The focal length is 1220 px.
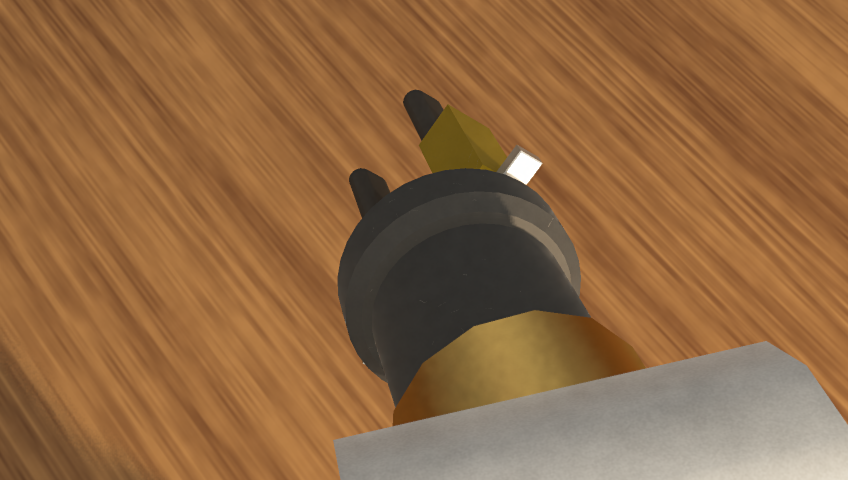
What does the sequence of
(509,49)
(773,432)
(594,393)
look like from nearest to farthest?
(773,432) < (594,393) < (509,49)

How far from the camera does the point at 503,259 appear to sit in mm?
382

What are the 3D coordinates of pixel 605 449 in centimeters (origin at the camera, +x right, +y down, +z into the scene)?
(4.1, 4.7, 27.5)

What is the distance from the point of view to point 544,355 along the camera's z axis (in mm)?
327

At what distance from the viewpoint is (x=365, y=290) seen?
1.342 ft

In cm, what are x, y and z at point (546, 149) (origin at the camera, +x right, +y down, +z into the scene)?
(8.4, -6.2, 83.0)

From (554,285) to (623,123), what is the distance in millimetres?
482

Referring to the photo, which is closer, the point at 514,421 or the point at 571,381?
the point at 514,421

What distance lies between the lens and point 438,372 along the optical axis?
339 millimetres

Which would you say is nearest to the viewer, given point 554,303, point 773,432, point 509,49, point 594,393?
point 773,432

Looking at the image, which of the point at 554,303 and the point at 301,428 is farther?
the point at 301,428

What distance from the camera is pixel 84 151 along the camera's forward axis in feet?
2.739

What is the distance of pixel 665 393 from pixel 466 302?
8.9cm

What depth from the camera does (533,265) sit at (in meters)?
0.384

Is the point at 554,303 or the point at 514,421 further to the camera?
the point at 554,303

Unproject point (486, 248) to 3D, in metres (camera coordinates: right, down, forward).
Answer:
(0.020, 0.003, 0.388)

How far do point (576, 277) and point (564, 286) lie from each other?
46 mm

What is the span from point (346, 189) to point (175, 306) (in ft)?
0.450

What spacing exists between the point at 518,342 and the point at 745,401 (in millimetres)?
71

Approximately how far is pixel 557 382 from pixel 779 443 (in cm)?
6.4

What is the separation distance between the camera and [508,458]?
0.276 metres

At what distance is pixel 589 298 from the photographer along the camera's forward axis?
2.546 feet

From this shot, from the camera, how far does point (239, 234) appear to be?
80.2 centimetres
